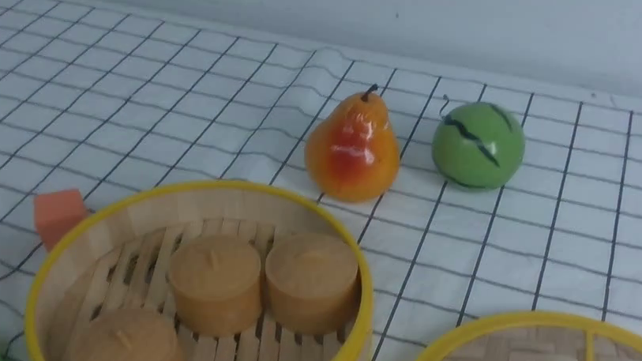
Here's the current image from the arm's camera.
Query: If a pan meant to centre the lid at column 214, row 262 went the wrong way, which edge of the view would the lid drift toward, right or left?
Result: left
Query: Would the lid have to move rightward in the picture to reach its centre?
Result: yes
